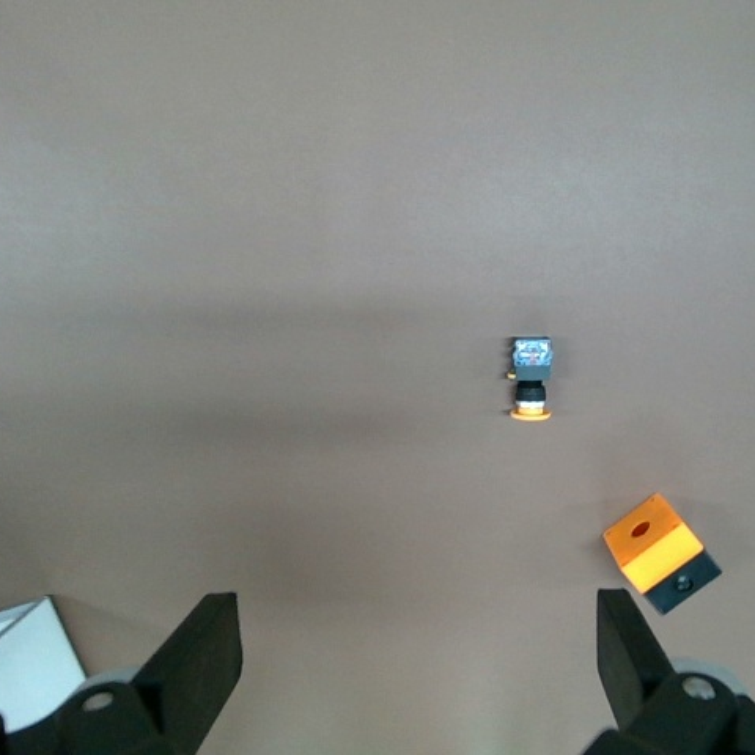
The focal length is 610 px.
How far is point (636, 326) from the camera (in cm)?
58.1
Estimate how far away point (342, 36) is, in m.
0.526
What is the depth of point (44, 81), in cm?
53.3
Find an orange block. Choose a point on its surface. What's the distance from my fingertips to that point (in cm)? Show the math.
Where the fingertips would meet: pixel (418, 601), depth ~ 16.4 cm
Orange block: pixel (651, 543), depth ~ 55.7 cm
Forward = object depth - fingertip depth = 55.7 - 16.4 = 39.3 cm
Right of the fingertips ~ 18.8 cm
Down from the fingertips ~ 9.0 cm
Distance = sqrt(forward**2 + right**2 + down**2) = sqrt(39.3**2 + 18.8**2 + 9.0**2) = 44.5 cm
